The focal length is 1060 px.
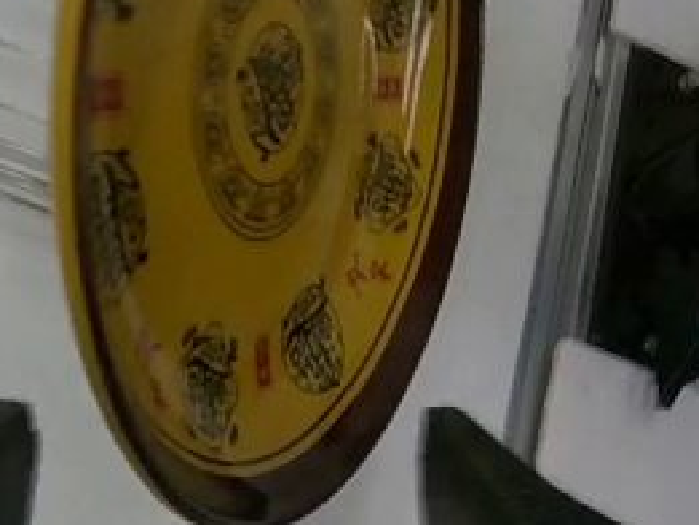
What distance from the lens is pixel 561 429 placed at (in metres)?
0.560

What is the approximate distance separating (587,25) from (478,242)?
17.0 centimetres

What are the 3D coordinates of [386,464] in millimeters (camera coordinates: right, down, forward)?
(18, 100, 520)

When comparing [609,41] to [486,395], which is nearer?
[486,395]

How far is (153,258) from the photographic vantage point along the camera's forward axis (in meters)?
0.166

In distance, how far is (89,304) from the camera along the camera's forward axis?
5.01 inches

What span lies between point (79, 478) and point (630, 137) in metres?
0.370

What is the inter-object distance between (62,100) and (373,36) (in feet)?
0.381

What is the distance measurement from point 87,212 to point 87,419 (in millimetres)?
358

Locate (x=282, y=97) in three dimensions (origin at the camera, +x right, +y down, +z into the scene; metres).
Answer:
(-0.013, -0.031, 0.199)

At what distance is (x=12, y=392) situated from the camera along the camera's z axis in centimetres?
45.8

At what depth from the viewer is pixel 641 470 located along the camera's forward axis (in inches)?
22.59

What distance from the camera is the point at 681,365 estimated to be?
1.914 ft

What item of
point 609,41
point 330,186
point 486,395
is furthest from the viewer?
point 609,41

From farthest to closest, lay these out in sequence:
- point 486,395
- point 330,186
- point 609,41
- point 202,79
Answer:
1. point 609,41
2. point 486,395
3. point 330,186
4. point 202,79

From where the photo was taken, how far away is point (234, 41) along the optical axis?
0.594 ft

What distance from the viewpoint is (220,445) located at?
181mm

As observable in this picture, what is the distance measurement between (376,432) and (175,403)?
64mm

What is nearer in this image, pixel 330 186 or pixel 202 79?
pixel 202 79

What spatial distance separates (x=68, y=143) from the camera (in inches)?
4.82

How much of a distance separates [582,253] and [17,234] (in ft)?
1.005

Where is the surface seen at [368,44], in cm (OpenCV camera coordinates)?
(0.4, -4.6, 22.6)
